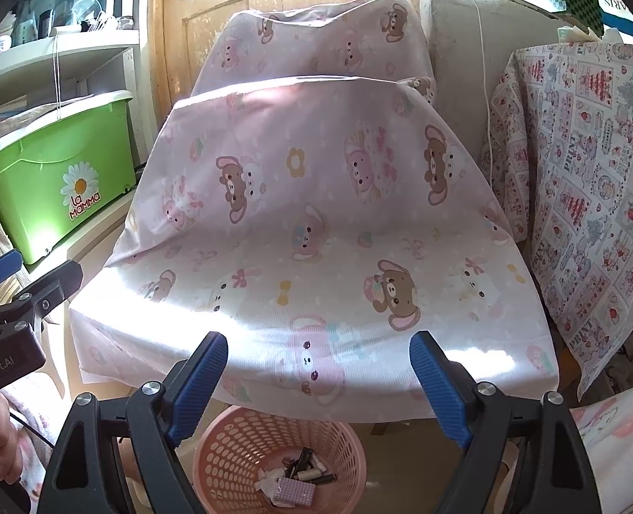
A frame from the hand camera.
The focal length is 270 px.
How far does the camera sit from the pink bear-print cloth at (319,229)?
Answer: I'd say 0.340 m.
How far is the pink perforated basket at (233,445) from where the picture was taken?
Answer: About 0.356 m from the camera.
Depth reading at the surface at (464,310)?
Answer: It's about 0.218 m away.
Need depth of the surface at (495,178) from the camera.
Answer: About 0.412 m.
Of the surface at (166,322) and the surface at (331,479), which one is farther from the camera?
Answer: The surface at (331,479) sits farther back.
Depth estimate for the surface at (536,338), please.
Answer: Approximately 0.175 m.
